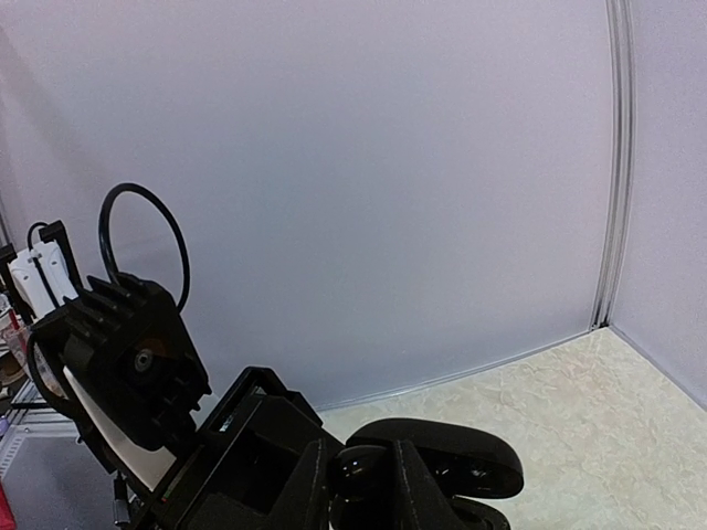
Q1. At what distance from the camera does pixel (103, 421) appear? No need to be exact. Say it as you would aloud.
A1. One hundred two millimetres.

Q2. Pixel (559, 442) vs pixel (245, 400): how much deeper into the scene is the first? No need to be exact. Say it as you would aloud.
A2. Two hundred seventy-seven millimetres.

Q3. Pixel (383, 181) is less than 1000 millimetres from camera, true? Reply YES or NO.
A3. YES.

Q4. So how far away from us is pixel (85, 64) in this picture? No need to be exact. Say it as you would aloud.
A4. Three hundred fifty-three millimetres.

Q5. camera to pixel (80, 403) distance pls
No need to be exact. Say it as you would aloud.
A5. One hundred forty-seven millimetres.

